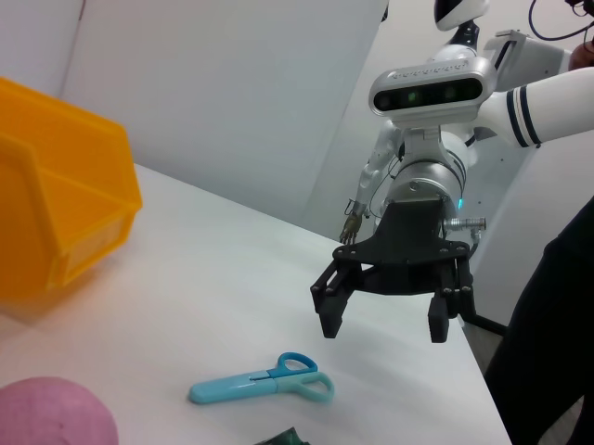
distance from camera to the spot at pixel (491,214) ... 2035 mm
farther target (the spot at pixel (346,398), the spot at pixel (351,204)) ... the spot at pixel (351,204)
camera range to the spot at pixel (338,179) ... 2730 mm
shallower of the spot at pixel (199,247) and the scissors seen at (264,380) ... the scissors seen at (264,380)
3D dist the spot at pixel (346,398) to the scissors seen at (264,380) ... 75 mm
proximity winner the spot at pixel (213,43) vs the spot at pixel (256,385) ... the spot at pixel (256,385)
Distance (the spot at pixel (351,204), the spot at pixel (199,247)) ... 1986 mm
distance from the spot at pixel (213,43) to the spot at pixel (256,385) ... 565 mm
